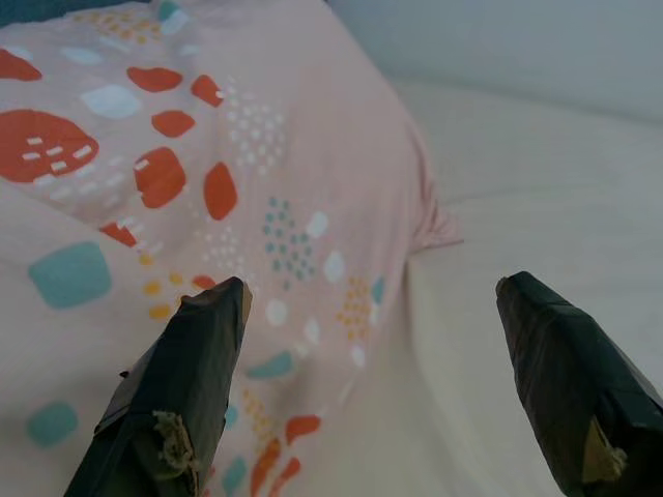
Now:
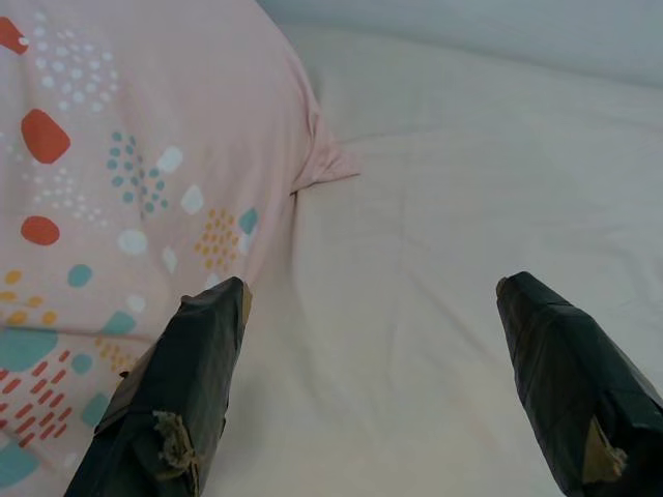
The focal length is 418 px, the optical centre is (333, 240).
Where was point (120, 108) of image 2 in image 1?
[277, 170]
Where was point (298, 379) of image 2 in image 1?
[432, 471]
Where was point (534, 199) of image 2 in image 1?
[658, 270]
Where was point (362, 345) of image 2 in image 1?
[497, 432]
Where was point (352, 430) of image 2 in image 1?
out of view
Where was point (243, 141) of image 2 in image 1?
[371, 204]
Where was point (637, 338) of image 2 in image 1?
out of view
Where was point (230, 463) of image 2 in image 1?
out of view
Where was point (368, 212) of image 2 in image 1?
[480, 279]
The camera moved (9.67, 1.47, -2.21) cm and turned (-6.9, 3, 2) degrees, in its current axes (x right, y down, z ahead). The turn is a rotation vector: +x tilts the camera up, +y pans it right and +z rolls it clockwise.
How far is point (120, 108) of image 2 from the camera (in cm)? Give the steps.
Same point in image 1: (277, 170)
Lens distortion: small
With the camera's turn undone = (277, 170) rotated by (6.9, -3, -2) degrees = (249, 119)
Disparity in x = 249 - 120 = 129 px
Pixels from centre = 249 - 333 = -84 px
Depth = (focal length × move right - pixels from centre × move ahead) / disparity = (418 × 9.67 - (-84) × (-2.21)) / 129 = (4042.06 - 185.64) / 129 = 3856.42 / 129 = 29.9 cm
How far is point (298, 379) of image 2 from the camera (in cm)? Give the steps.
Same point in image 1: (432, 471)
Lens distortion: small
With the camera's turn undone = (432, 471) rotated by (6.9, -3, -2) degrees = (411, 404)
Disparity in x = 411 - 298 = 113 px
Pixels from centre = 411 - 333 = 78 px
Depth = (focal length × move right - pixels from centre × move ahead) / disparity = (418 × 9.67 - 78 × (-2.21)) / 113 = (4042.06 - (-172.38)) / 113 = 4214.44 / 113 = 37.3 cm
